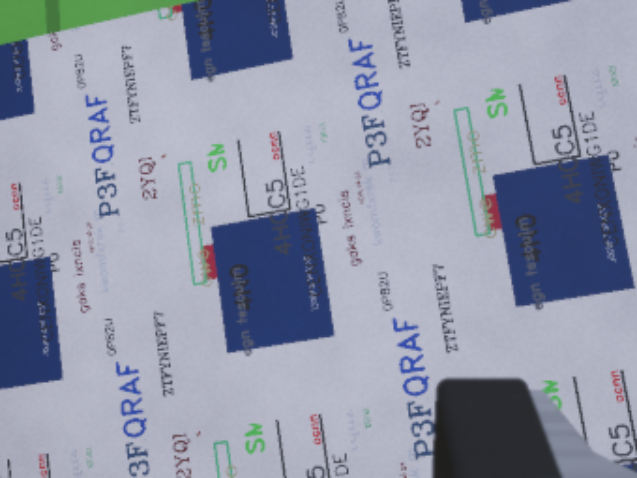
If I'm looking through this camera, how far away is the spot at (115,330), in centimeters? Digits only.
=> 24.7
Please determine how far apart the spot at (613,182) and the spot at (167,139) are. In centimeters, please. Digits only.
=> 11.3
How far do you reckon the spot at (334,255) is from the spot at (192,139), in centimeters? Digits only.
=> 4.9
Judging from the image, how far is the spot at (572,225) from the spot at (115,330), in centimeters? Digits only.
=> 11.7
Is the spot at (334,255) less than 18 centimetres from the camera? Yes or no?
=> No.
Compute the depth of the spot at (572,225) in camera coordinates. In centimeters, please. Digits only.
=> 22.9
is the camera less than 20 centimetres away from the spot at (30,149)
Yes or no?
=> No.
